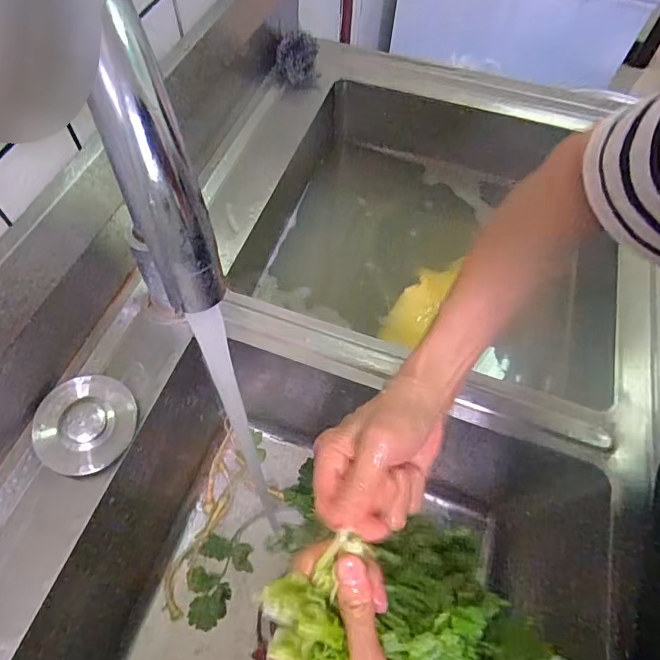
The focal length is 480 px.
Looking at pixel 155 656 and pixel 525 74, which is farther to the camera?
pixel 525 74

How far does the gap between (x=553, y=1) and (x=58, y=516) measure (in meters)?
1.464

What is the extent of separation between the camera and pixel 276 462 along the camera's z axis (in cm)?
68.4

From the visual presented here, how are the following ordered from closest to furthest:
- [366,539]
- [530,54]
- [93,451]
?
[366,539] → [93,451] → [530,54]

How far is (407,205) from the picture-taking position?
74.5 centimetres

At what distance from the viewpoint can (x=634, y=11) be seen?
1.209m

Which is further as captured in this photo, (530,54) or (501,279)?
(530,54)

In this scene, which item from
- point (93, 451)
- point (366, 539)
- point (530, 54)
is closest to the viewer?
point (366, 539)

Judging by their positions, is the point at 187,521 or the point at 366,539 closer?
the point at 366,539

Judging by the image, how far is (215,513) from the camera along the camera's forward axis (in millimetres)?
643

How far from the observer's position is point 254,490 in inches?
26.32

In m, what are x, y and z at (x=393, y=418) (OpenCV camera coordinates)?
(0.039, 0.054, 0.316)

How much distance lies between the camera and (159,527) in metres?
0.636

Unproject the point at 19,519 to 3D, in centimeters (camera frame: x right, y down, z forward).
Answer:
(-25.8, 15.5, 40.2)

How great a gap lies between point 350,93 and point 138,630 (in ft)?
2.477

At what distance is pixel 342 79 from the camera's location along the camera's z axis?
2.300 ft

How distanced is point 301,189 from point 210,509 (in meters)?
0.465

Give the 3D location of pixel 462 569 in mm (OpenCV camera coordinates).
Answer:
(88, 161, 353)

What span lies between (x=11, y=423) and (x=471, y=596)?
37.7 cm

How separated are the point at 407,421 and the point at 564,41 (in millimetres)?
1421

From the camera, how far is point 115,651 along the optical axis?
22.68 inches

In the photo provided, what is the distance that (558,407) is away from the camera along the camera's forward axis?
46.8 centimetres

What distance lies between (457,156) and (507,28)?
2.521 feet
